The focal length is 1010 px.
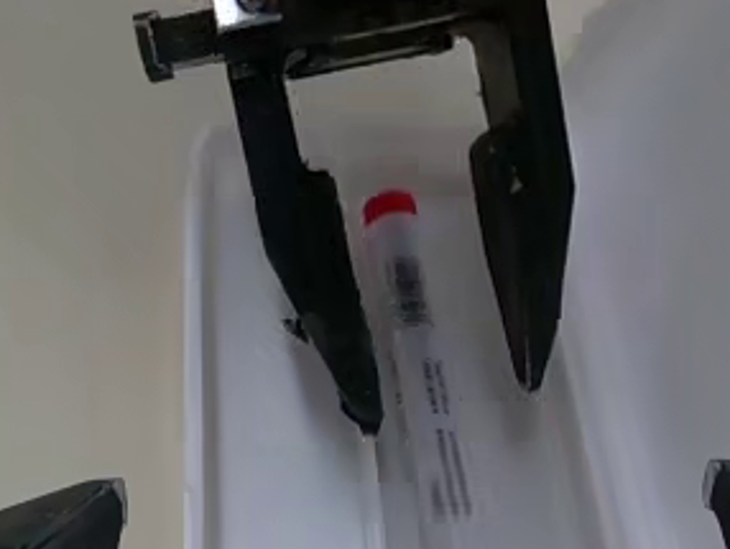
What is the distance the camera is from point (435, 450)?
0.236 m

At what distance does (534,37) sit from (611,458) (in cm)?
9.5

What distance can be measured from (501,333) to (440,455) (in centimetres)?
3.9

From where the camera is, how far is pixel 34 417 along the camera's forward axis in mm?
232

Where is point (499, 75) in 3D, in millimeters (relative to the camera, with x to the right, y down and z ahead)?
(28, -41, 217)

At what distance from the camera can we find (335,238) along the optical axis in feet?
0.722

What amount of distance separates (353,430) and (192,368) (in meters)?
0.041

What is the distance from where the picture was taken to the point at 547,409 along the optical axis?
24.6 centimetres

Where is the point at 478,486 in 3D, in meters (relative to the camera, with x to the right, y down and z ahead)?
(0.027, 0.050, 0.232)

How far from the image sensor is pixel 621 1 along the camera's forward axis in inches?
9.83

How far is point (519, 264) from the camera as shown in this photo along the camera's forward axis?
22.9 centimetres

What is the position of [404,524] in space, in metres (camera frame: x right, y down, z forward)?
(0.009, 0.057, 0.225)

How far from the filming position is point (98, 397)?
237 millimetres

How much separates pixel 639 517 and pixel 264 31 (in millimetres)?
129

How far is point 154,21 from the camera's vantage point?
201 mm

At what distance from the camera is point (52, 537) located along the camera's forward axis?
7.9cm
